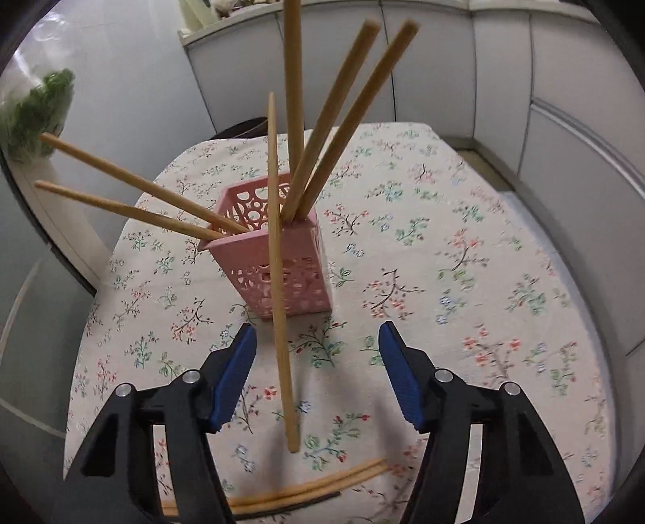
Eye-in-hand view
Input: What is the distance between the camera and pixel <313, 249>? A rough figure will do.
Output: 15 centimetres
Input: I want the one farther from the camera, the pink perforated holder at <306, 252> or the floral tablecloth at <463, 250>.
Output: The floral tablecloth
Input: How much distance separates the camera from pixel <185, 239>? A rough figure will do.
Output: 32 centimetres
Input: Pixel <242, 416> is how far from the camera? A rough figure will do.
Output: 16 centimetres
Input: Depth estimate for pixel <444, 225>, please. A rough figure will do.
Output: 25 centimetres
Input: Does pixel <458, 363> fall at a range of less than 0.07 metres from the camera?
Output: No
